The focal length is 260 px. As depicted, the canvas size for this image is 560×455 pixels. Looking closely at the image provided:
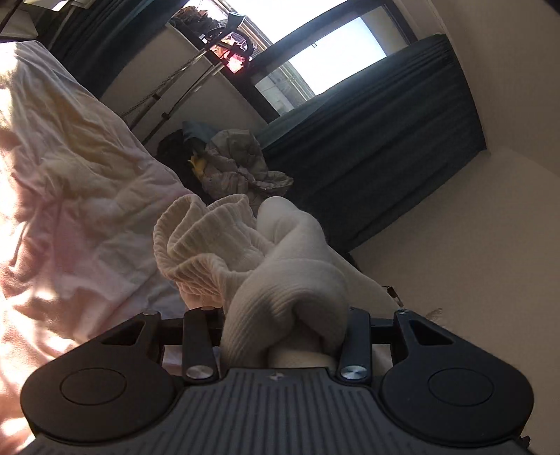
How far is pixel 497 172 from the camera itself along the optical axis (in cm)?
151.3

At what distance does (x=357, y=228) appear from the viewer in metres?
2.077

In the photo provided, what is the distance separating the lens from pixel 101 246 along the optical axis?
1.080 feet

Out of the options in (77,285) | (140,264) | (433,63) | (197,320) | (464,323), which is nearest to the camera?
(197,320)

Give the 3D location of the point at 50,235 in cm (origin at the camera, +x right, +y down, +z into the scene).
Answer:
(-29.3, 0.2, 24.6)

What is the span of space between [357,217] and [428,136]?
0.885 m

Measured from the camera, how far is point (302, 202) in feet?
6.035

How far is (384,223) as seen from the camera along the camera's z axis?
6.745 feet

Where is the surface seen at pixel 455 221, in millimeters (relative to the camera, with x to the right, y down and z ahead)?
(1327, -89, 1616)

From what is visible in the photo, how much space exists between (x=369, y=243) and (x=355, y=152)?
79.6 centimetres

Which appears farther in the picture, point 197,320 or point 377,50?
point 377,50

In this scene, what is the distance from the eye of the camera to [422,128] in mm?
1641

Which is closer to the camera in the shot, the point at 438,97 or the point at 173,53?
the point at 173,53

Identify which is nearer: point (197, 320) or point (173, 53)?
point (197, 320)

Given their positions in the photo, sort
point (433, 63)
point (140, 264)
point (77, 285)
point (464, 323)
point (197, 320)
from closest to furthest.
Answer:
point (197, 320)
point (77, 285)
point (140, 264)
point (464, 323)
point (433, 63)

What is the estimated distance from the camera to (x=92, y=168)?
37.0 cm

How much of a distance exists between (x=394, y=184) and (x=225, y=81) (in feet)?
4.769

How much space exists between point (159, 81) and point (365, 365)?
1.782 metres

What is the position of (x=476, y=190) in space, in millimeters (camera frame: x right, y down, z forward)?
(1583, -344, 1607)

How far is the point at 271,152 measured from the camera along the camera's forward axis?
159.6 cm

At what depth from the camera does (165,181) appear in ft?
1.769

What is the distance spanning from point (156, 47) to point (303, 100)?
3.535 ft

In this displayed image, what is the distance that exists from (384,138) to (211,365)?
1896 mm
